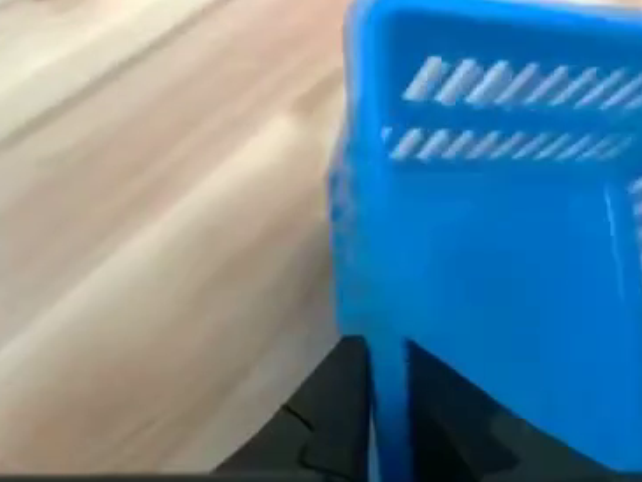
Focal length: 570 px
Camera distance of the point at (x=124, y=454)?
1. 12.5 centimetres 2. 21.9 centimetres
1.
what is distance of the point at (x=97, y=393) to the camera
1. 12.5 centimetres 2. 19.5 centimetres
1.
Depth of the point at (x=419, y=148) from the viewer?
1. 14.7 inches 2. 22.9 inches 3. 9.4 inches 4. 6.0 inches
4.
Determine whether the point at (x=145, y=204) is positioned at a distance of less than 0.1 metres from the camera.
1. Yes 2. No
2.
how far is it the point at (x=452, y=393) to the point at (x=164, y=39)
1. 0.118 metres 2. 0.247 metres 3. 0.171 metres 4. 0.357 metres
1.
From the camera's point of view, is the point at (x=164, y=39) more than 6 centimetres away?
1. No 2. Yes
2.
